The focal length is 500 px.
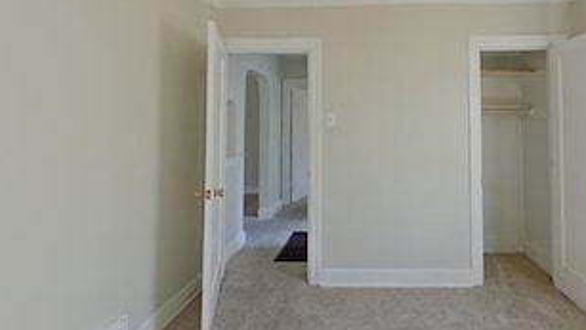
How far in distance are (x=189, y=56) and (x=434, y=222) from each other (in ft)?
7.48

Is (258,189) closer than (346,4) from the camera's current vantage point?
No

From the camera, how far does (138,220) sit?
3071 millimetres

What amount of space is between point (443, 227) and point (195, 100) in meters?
2.18

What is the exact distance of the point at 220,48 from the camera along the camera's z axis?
3500 millimetres

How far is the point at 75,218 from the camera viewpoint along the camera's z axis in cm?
245

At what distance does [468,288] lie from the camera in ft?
12.6

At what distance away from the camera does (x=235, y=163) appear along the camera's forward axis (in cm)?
546

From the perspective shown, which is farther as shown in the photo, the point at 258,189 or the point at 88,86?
the point at 258,189

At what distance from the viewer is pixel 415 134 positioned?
12.9 ft

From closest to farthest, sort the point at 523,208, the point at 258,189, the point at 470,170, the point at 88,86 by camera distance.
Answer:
the point at 88,86
the point at 470,170
the point at 523,208
the point at 258,189

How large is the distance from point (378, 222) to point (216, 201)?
4.39 feet

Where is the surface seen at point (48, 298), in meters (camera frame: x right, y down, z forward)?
(-0.98, 0.53, 2.29)

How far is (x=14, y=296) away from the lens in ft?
6.86

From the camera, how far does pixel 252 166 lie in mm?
8552

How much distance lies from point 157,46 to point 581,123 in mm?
2860

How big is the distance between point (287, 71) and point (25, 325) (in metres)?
6.30

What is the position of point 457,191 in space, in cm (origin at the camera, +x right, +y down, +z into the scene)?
(134, 21, 389)

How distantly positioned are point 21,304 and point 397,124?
2.74 metres

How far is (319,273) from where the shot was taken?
4.13 metres

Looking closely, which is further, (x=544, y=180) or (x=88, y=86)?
(x=544, y=180)

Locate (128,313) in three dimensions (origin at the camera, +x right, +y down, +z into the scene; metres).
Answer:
(-0.87, 0.80, 3.00)

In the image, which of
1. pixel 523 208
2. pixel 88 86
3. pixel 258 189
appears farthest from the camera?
pixel 258 189
